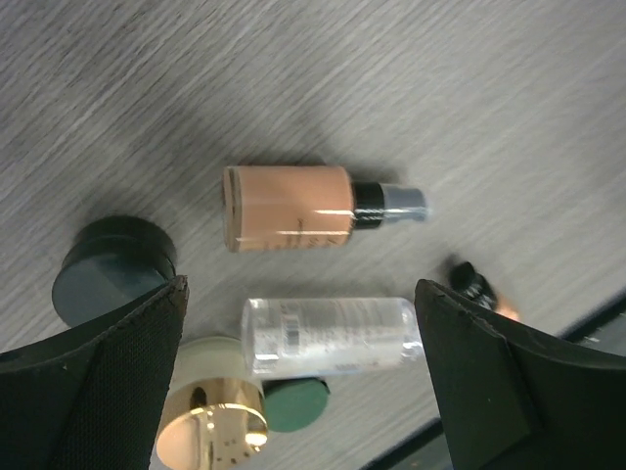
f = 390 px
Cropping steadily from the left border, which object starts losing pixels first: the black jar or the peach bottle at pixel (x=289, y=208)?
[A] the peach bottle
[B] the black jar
[B] the black jar
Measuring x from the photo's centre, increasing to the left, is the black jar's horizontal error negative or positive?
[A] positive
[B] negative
[A] positive
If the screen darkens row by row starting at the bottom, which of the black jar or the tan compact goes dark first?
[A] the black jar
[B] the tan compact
[B] the tan compact
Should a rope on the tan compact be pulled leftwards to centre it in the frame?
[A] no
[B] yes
[A] no
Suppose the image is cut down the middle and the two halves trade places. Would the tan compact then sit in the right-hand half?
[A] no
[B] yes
[B] yes
